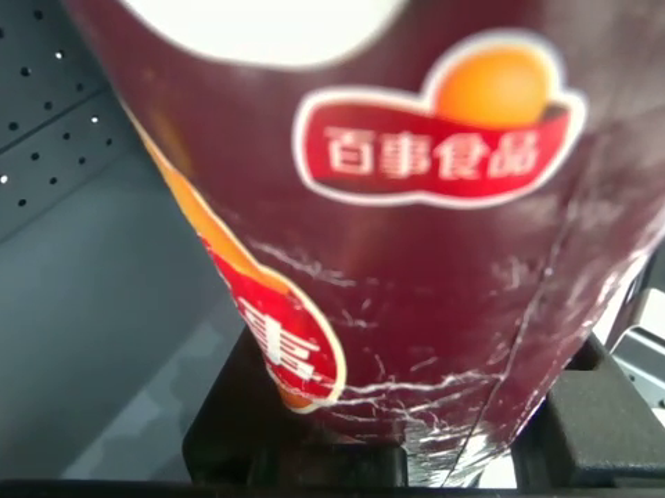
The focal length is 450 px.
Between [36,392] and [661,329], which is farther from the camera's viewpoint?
[661,329]

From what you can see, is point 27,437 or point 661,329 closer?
point 27,437

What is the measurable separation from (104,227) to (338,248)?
0.34 m

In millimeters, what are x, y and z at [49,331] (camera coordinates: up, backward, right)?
(-51, -292, -174)

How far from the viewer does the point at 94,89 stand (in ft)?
1.09

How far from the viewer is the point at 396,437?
0.07 meters

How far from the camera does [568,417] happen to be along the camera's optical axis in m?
0.07

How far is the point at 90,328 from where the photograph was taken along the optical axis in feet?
0.96

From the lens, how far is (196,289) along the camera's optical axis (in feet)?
1.02

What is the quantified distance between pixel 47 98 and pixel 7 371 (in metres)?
0.17

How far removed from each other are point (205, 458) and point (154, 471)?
211 mm

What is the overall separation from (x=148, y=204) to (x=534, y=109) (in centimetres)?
35.8

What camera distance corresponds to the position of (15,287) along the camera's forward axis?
310 mm

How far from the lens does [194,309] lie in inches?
11.90

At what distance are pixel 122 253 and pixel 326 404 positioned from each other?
30.1 centimetres

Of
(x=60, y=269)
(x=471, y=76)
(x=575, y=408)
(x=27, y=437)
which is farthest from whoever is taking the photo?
(x=60, y=269)

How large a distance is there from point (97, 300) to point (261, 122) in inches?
12.28

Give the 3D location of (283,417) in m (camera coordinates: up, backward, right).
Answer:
(-0.027, -0.074, -0.008)

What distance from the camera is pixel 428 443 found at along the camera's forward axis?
0.229 feet

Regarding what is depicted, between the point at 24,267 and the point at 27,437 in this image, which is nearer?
the point at 27,437

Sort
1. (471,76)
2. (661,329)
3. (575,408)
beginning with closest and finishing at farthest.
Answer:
(471,76), (575,408), (661,329)

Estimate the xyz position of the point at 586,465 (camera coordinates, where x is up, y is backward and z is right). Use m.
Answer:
(-0.030, -0.059, 0.035)

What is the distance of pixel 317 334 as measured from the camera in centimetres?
5.1
